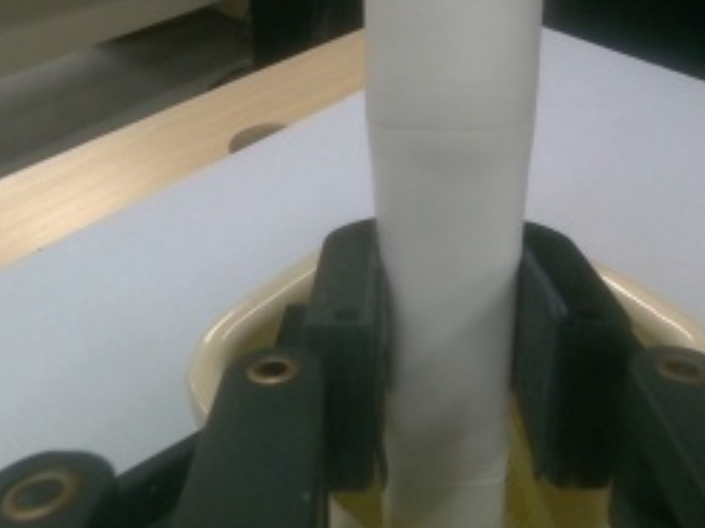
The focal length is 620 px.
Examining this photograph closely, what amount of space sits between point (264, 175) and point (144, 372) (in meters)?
0.13

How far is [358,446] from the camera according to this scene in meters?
0.08

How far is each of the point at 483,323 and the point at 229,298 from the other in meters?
0.19

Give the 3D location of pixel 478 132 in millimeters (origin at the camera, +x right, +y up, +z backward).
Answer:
(17, 18, -81)

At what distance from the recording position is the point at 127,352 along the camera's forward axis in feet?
0.81

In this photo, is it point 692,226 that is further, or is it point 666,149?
point 666,149

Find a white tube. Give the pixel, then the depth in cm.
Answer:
(452,289), 9.0 cm

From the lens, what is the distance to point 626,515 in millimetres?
74

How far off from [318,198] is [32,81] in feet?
5.87

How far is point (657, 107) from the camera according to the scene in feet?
1.29

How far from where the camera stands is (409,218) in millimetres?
88

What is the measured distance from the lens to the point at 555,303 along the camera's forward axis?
7.8 cm

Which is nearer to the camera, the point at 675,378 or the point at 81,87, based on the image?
the point at 675,378

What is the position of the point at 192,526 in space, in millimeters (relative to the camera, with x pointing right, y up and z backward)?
(-13, -21, -52)

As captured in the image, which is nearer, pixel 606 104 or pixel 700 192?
pixel 700 192

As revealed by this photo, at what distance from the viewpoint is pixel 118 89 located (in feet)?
5.77

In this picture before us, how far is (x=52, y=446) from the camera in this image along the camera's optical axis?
217mm

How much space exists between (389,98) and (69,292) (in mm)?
228

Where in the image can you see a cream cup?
[235,349]
